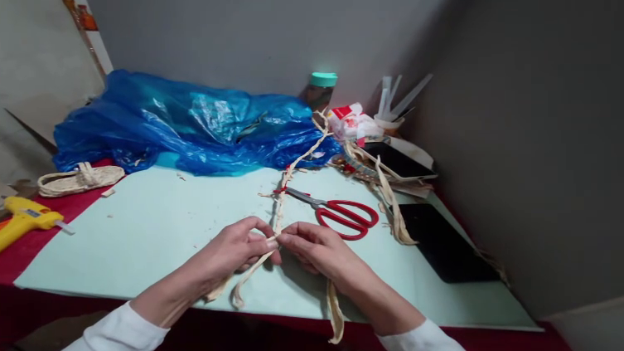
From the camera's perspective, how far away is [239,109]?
0.55m

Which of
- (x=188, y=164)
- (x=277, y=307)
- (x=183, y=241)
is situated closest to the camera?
(x=277, y=307)

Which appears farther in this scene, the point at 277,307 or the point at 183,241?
the point at 183,241

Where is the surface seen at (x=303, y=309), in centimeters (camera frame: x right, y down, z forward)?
(-1.2, 19.6, 28.6)

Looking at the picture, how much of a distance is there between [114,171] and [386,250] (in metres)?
0.48

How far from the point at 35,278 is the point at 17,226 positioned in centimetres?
10.1

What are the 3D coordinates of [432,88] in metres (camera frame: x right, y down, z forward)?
(0.264, -0.265, 0.657)

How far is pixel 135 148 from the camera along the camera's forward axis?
0.46m

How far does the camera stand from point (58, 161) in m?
0.37

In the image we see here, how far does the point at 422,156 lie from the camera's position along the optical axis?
581 mm

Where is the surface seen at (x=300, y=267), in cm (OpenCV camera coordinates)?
(-1.7, 15.2, 32.5)

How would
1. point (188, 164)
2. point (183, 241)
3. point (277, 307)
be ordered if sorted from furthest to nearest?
point (188, 164) → point (183, 241) → point (277, 307)

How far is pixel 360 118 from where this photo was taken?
61.7cm

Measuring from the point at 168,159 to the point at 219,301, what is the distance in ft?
1.22

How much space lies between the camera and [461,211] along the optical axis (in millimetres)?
487

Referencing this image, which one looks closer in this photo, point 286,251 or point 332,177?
point 286,251

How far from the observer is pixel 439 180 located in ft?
1.79

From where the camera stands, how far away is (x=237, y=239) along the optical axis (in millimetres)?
280

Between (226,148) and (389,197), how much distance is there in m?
0.34

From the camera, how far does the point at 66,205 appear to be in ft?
1.10

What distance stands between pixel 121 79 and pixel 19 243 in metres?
0.50

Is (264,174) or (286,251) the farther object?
(264,174)

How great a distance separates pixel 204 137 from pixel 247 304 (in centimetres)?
42.1
